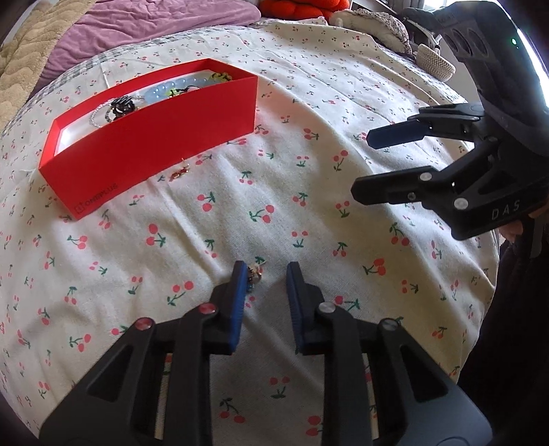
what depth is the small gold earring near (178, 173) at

14.7 centimeters

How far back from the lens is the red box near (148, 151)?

12.9 centimeters

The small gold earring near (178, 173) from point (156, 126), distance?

4.0 centimeters

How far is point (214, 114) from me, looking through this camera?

14.6 centimeters

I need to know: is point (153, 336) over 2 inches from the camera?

yes

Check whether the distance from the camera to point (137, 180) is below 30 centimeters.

yes

